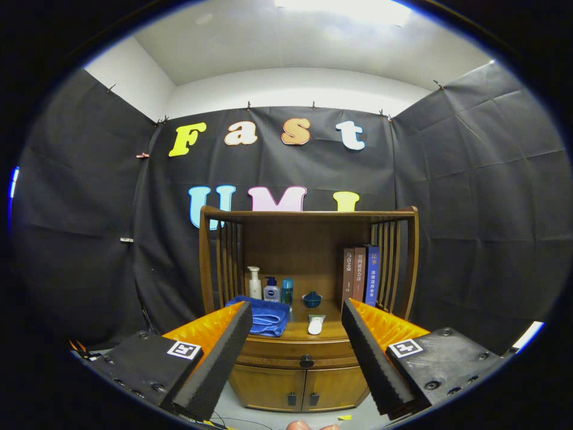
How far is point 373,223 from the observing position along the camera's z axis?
2.274 ft

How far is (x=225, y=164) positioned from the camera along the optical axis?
117.5 centimetres

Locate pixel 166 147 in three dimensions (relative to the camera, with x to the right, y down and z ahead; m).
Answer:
(-0.910, -0.592, 1.188)

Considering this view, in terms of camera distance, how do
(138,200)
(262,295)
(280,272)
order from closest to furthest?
1. (262,295)
2. (280,272)
3. (138,200)

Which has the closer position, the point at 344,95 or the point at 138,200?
the point at 138,200

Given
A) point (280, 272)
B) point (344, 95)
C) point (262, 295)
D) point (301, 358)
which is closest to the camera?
point (301, 358)

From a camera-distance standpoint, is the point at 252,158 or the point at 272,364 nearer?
the point at 272,364

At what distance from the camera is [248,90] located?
1.360m

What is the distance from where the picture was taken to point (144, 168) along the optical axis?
3.681 ft

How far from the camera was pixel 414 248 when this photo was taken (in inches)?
16.17

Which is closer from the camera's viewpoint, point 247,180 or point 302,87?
point 247,180

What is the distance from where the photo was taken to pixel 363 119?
1248 millimetres

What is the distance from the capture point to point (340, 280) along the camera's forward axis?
0.629 metres

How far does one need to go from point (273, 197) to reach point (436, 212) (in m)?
0.937

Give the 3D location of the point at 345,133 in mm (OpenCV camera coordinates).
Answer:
(403, -655, 1207)

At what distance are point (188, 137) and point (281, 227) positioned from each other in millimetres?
1093

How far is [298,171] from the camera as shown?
3.793 feet

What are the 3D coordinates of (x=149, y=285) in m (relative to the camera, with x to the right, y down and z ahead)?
(-0.948, 0.535, 1.008)

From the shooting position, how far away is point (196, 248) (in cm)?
106.9

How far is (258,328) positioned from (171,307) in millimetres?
1017

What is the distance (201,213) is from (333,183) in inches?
34.10

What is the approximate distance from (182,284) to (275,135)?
1.274 metres

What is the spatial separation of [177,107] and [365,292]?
2.093 metres
